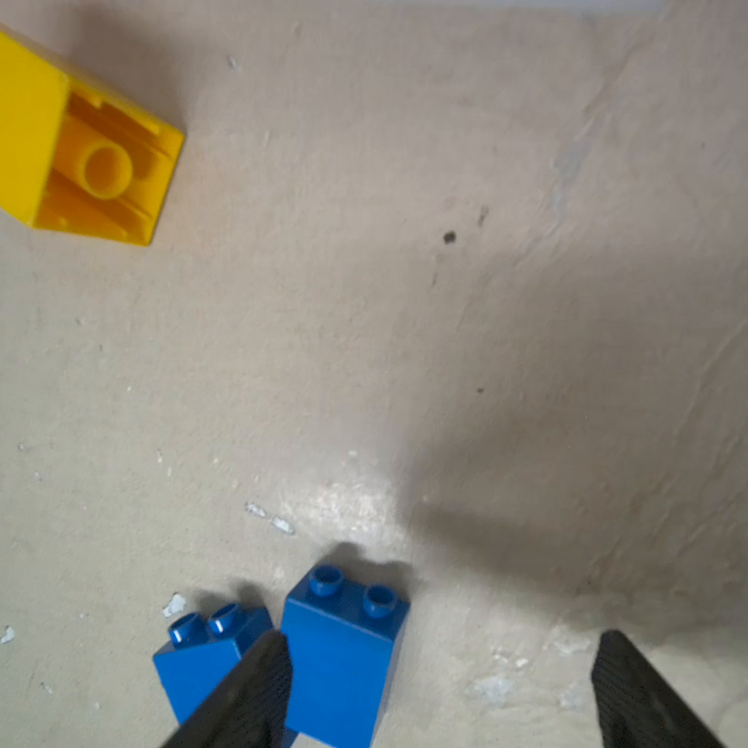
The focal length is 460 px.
<question>Horizontal and vertical move so the jaws point at the yellow square brick near <9, 120>? Answer in a sentence.</question>
<answer>The move is 0.096m left and 0.095m up.</answer>
<question>What side-to-side motion aligns the claw with the loose blue studded plastic brick near <346, 664>? Tell me briefly.</question>
<answer>0.027m left, roughly.</answer>
<question>For the next grasp on the smaller slope-topped blue brick near <196, 664>, shift left or shift right? Tell me briefly.</question>
<answer>Left, as far as I can tell.</answer>
<question>What forward advance puts the fingertips level with the smaller slope-topped blue brick near <196, 664>? Tell me briefly.</question>
<answer>0.026m ahead.</answer>
